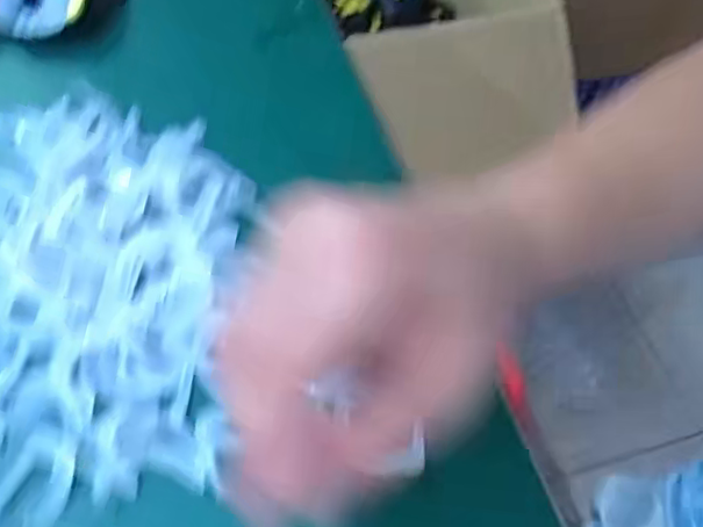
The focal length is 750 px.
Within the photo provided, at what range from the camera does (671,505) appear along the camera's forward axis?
469 millimetres

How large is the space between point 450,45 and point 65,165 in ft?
1.16

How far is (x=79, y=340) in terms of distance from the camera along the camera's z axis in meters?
0.35

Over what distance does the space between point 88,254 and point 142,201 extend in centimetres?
4.3

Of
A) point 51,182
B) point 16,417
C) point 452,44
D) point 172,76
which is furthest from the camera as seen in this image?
point 452,44

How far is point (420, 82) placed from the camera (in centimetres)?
65.3

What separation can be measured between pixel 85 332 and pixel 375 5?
0.63m

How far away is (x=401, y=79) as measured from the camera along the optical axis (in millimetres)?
650

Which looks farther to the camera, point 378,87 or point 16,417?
point 378,87

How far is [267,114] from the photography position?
0.48 m

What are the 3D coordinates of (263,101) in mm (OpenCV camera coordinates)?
(-56, -103, 479)

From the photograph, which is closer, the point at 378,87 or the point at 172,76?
the point at 172,76

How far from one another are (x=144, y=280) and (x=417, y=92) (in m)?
0.37

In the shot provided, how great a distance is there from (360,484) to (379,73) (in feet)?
1.59

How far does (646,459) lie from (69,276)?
3.194 ft

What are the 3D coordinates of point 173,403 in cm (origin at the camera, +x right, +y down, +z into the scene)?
(-8.0, 6.3, 34.0)

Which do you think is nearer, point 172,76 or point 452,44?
point 172,76

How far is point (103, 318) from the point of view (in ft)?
1.16

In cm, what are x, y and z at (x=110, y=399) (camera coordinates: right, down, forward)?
(-11.0, 6.2, 34.2)

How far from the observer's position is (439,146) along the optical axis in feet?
2.27

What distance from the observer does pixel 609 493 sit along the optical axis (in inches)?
19.39

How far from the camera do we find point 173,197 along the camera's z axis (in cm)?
40.3

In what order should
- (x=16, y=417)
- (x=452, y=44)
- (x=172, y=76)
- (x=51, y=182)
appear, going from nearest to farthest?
(x=16, y=417) < (x=51, y=182) < (x=172, y=76) < (x=452, y=44)
